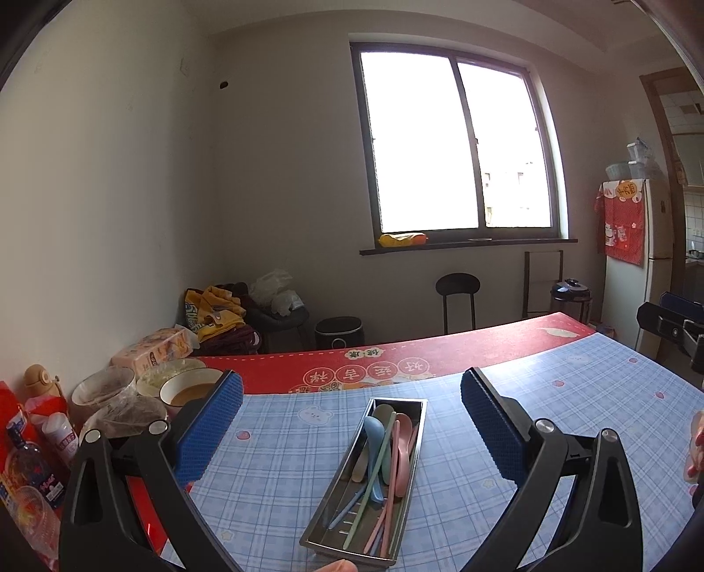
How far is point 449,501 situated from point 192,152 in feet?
4.990

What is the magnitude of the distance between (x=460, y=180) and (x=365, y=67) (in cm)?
95.4

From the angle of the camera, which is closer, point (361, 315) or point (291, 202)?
point (291, 202)

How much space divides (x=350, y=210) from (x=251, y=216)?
1.729 feet

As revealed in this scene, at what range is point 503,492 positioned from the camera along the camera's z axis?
23.0cm

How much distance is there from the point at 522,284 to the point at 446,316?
0.610m

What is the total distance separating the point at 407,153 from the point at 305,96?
27.00 inches

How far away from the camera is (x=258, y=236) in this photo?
135.9cm

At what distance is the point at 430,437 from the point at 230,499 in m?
0.312

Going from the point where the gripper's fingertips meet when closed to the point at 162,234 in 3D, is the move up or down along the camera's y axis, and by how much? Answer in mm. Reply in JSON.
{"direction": "up", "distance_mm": 259}

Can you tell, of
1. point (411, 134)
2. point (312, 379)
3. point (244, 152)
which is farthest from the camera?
point (411, 134)

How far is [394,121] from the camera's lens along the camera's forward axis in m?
1.377

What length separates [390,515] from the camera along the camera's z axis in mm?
232

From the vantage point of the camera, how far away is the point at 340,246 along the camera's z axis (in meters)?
1.388

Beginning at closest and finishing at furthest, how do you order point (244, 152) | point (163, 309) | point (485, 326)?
point (163, 309)
point (244, 152)
point (485, 326)

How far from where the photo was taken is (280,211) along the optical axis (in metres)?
1.342

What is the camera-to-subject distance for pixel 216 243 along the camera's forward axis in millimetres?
1317

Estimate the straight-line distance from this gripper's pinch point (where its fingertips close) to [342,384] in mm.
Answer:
454

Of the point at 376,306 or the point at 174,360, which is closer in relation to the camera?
the point at 174,360

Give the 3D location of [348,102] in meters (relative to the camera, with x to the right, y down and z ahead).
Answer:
(-0.008, -1.053, 1.238)

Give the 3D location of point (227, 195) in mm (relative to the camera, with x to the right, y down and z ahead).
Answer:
(-666, -529, 1307)

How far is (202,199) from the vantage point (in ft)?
3.827

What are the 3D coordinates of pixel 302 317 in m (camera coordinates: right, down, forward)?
(-0.220, 0.113, 1.246)

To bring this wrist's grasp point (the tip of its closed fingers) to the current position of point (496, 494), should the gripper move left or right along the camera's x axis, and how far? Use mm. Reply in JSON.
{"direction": "right", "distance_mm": 184}

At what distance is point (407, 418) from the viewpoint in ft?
1.260

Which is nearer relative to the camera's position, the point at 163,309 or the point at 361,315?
the point at 163,309

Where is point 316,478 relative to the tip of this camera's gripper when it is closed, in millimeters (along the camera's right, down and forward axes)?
(-46, 222, 179)
